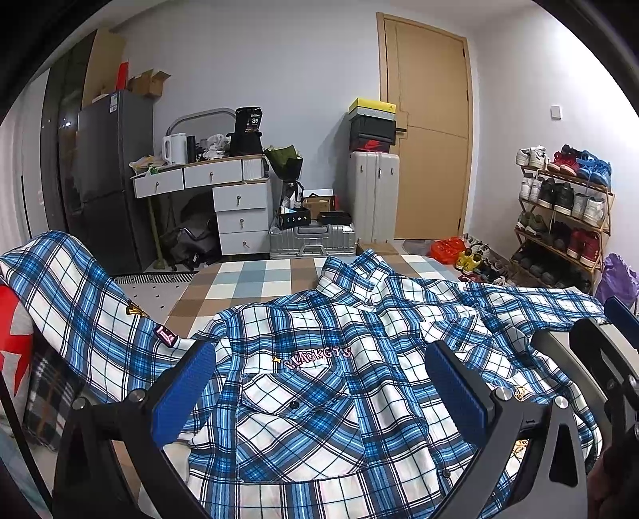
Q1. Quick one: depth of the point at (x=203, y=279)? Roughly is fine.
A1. Around 0.6 meters.

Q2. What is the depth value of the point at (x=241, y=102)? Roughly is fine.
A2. Estimated at 1.4 meters.

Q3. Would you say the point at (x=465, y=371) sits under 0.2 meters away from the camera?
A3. Yes

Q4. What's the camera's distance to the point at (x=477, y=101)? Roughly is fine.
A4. About 1.4 meters.

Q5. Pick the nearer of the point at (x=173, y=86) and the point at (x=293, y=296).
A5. The point at (x=293, y=296), by the look of it.

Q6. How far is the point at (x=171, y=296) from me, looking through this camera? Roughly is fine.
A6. It's roughly 1.3 meters from the lens.

